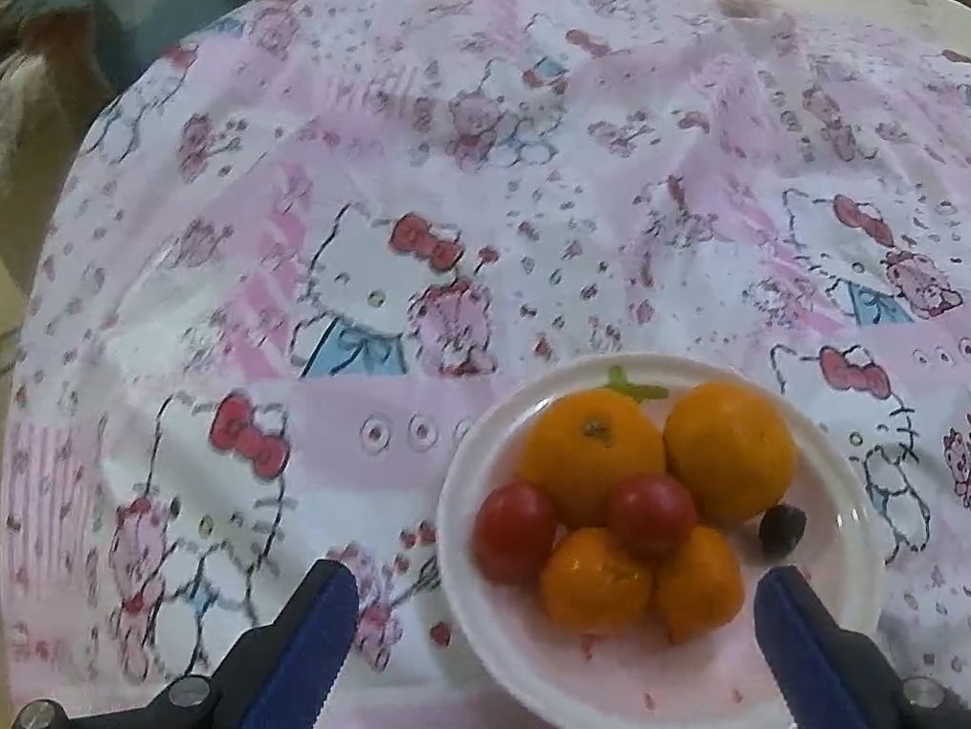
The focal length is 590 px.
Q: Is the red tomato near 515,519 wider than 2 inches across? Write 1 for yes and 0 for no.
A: 0
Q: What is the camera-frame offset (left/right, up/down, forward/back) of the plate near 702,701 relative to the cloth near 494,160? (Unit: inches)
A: right by 4.0 inches, down by 11.6 inches and back by 7.1 inches
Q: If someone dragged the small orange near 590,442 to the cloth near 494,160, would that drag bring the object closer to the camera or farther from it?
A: farther
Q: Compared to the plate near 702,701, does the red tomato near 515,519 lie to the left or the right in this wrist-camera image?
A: left
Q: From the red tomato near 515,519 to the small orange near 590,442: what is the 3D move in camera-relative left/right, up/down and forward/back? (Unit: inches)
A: right by 1.1 inches, up by 1.2 inches and forward by 0.3 inches
